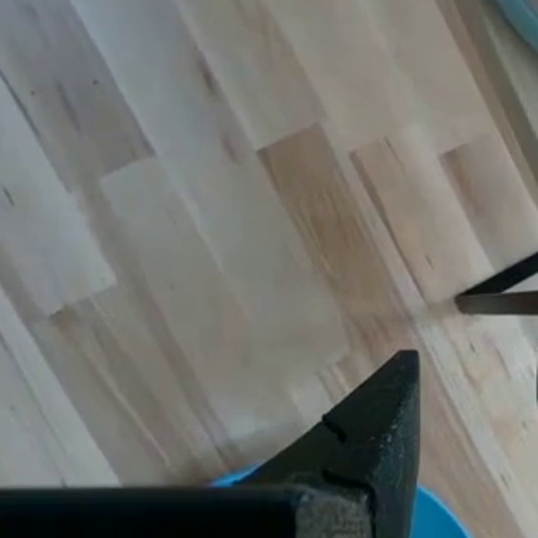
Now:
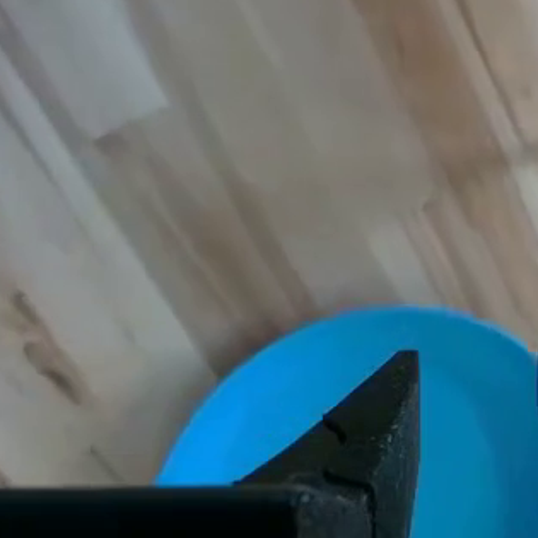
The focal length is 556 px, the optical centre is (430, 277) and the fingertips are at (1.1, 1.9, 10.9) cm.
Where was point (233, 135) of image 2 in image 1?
[171, 308]
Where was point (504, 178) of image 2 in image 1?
[411, 334]
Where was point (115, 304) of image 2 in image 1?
[54, 458]
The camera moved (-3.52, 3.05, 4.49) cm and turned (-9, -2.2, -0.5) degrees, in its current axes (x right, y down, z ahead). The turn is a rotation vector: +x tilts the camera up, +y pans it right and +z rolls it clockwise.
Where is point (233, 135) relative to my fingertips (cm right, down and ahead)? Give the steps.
In image 1: (171, 308)
Lens distortion: small
Corrected for the turn = (171, 308) rotated by (9, 2.2, 0.5) degrees = (196, 218)
Shift in y = 218 - 135 = 83 px
Pixels from centre = 218 - 277 = -59 px
Depth = (focal length * move down - pixels from centre * move ahead) / shift = (556 * 3.05 - (-59) * 4.49) / 83 = (1695.8 - (-264.91)) / 83 = 1960.71 / 83 = 23.6 cm
Right of the camera = (x - centre x) * depth / focal length = (233 - 430) * 23.6 / 556 = -8.4 cm
Down from the camera = (y - centre y) * depth / focal length = (135 - 277) * 23.6 / 556 = -6.0 cm
From the fingertips = (right, down, depth) - fingertips = (-8.4, -6.0, 23.6) - (1.1, 1.9, 10.9) = (-9.5, -7.9, 12.7) cm
Between the fingers? no
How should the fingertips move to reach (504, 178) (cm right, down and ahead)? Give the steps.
In image 1: (411, 334)
Lens distortion: small
Corrected for the turn = (411, 334) rotated by (9, 2.2, 0.5) degrees = (432, 246)
Shift in x = 432 - 504 = -72 px
Pixels from centre = 432 - 430 = 2 px
Depth = (focal length * move right - pixels from centre * move ahead) / shift = (556 * (-3.52) - 2 * 4.49) / (-72) = (-1957.12 - 8.98) / (-72) = -1966.1 / (-72) = 27.3 cm
Right of the camera = (x - centre x) * depth / focal length = (504 - 430) * 27.3 / 556 = 3.6 cm
Down from the camera = (y - centre y) * depth / focal length = (178 - 277) * 27.3 / 556 = -4.9 cm
From the fingertips = (right, down, depth) - fingertips = (3.6, -4.9, 27.3) - (1.1, 1.9, 10.9) = (2.5, -6.8, 16.4) cm
Between the fingers? no
